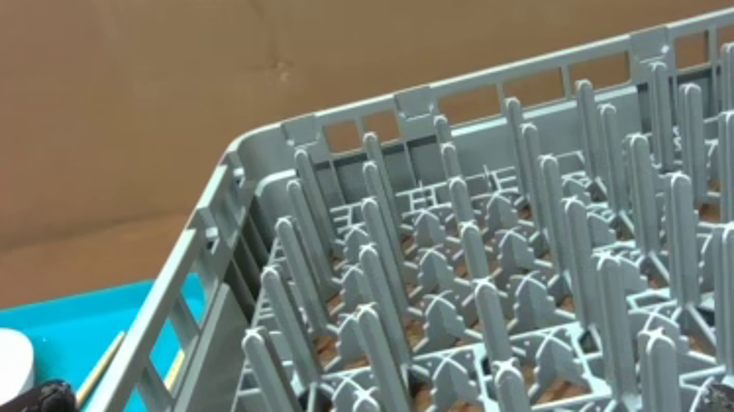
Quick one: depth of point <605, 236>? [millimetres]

407 mm

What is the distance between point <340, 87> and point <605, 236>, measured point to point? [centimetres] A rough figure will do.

29 cm

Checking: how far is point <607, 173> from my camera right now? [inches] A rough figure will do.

18 in

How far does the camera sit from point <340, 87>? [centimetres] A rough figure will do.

59 cm

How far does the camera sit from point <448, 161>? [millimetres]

493 mm

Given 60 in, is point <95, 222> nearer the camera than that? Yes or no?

yes

